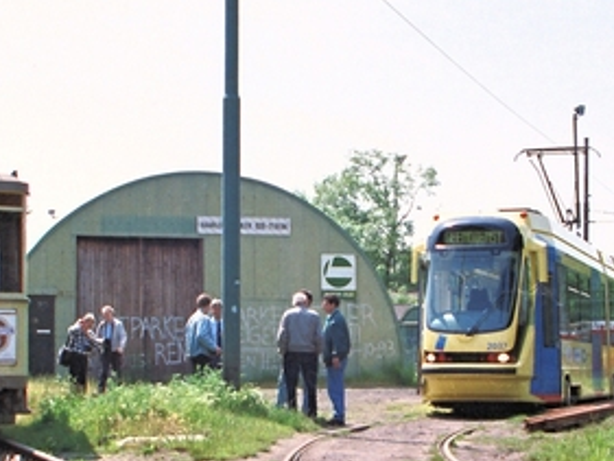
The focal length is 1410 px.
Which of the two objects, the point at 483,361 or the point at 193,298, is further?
the point at 193,298

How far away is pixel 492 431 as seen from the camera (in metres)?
17.2

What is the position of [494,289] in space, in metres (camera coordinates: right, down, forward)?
(2.62, 0.82, 19.77)

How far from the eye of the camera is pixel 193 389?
17.7 m

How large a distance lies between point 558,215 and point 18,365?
76.5 ft

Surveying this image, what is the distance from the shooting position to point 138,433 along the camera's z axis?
48.8 feet

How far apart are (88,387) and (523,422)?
27.6 feet

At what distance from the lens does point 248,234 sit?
36.0 m

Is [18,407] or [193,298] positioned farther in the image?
[193,298]

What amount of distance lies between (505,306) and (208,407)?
519 cm

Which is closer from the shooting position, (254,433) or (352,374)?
(254,433)

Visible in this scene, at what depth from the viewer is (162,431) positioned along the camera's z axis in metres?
14.9

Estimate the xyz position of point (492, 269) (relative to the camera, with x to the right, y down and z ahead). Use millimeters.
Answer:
(2590, 551, 19795)

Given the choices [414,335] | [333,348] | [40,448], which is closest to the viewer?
[40,448]

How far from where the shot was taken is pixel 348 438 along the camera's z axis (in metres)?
16.0

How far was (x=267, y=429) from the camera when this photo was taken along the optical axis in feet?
51.8

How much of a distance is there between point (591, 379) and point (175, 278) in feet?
46.9

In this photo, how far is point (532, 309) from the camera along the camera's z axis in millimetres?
19584

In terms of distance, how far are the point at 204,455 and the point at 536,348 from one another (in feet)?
25.1

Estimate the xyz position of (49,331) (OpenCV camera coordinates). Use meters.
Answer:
(-6.12, 2.39, 33.39)

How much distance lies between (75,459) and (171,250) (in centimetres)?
2227

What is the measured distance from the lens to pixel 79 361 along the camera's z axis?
21457 millimetres

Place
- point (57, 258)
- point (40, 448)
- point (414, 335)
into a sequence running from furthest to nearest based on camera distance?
point (414, 335) → point (57, 258) → point (40, 448)
